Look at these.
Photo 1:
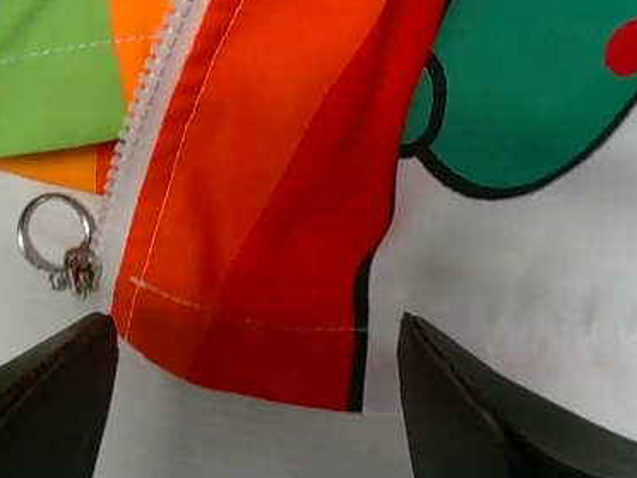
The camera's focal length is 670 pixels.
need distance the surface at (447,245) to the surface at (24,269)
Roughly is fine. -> 109 millimetres
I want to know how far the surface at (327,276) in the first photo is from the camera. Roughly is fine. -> 159 millimetres
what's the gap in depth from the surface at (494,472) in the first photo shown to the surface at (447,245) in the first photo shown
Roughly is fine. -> 77 millimetres
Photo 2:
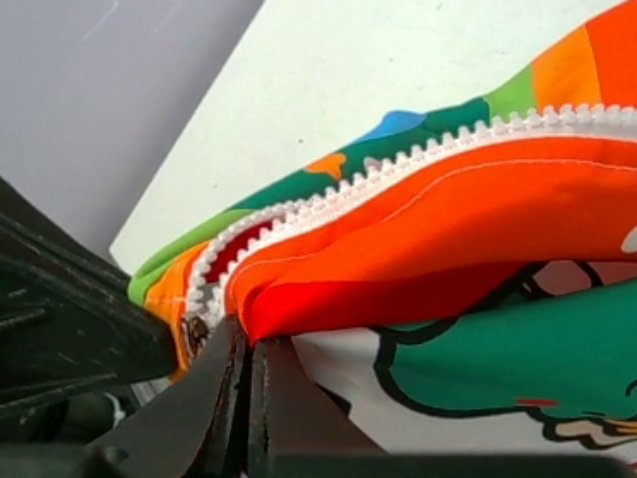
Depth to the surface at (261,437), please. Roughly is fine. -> 82 millimetres
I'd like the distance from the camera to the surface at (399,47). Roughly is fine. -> 545 millimetres
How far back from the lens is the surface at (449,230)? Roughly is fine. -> 134 millimetres
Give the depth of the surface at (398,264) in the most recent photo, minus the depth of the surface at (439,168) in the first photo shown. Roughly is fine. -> -23 millimetres
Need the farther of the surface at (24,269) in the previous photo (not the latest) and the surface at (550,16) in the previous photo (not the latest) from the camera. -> the surface at (24,269) in the previous photo (not the latest)
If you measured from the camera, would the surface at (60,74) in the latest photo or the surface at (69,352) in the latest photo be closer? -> the surface at (69,352) in the latest photo
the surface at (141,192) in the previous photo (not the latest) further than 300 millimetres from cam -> no
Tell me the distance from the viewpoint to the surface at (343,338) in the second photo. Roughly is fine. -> 135 millimetres
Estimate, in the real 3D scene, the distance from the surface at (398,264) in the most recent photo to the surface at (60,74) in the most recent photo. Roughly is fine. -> 713 millimetres
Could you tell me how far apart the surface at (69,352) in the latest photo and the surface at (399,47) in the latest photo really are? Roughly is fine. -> 429 millimetres
